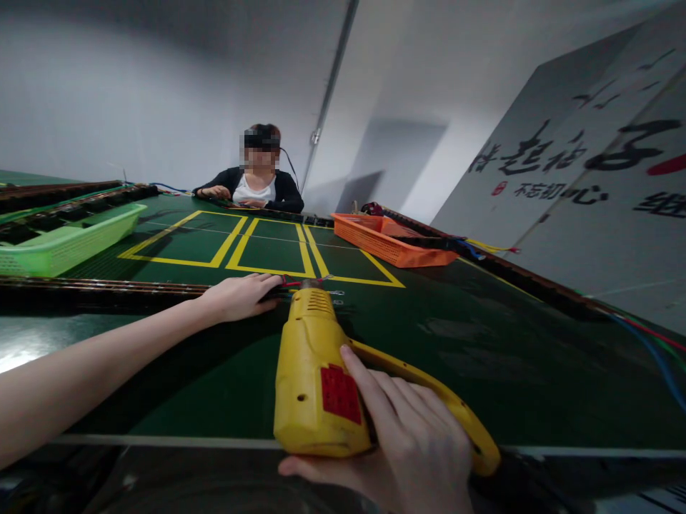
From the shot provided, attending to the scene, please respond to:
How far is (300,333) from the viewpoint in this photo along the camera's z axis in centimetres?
22.9

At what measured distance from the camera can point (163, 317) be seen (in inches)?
7.74

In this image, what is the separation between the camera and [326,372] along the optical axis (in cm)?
18.3

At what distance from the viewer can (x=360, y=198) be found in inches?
117.07

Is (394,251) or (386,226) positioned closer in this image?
(394,251)

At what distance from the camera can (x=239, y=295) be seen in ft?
0.879

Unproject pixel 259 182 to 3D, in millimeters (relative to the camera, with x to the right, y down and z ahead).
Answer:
(-462, -561, 1219)

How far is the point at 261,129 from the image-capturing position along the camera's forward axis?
1098 millimetres

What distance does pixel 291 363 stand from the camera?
0.200 metres

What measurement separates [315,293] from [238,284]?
0.105m

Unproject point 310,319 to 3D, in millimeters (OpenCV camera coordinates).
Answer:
(-35, 89, 243)

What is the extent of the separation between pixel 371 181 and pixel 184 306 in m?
3.046

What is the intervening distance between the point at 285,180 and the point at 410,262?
0.939 meters

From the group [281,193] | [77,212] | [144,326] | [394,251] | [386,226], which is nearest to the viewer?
[144,326]

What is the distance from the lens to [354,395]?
17.4cm

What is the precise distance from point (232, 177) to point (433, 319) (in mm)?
1281

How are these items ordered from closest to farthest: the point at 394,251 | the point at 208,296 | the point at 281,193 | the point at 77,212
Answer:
the point at 208,296 → the point at 77,212 → the point at 394,251 → the point at 281,193

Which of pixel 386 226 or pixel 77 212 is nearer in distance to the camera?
pixel 77 212

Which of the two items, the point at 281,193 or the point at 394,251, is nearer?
the point at 394,251

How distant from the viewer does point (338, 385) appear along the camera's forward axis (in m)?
0.176

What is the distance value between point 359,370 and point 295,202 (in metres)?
1.154

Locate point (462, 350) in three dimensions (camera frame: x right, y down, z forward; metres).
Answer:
(0.170, 0.185, 0.393)

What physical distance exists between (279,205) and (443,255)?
780 millimetres
